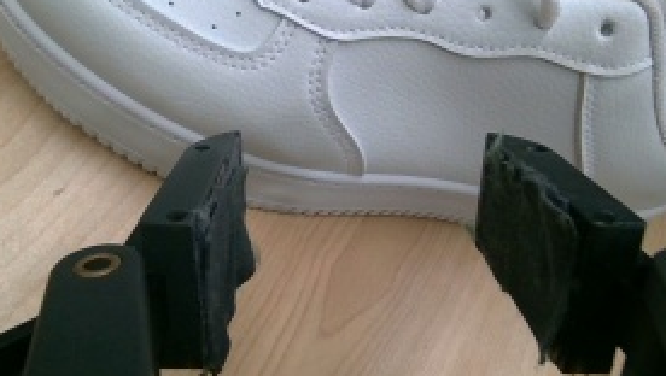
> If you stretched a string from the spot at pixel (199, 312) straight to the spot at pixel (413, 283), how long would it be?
0.137 m
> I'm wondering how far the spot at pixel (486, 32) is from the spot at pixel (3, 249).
Just about 0.148 m.
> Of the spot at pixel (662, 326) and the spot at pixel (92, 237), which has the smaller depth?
The spot at pixel (662, 326) is the nearer one.
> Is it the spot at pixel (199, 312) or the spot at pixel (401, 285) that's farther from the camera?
The spot at pixel (401, 285), by depth.
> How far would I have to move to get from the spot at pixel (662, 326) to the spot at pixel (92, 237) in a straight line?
That's roughly 0.147 m.
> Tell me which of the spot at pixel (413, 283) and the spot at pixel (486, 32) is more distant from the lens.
It's the spot at pixel (413, 283).
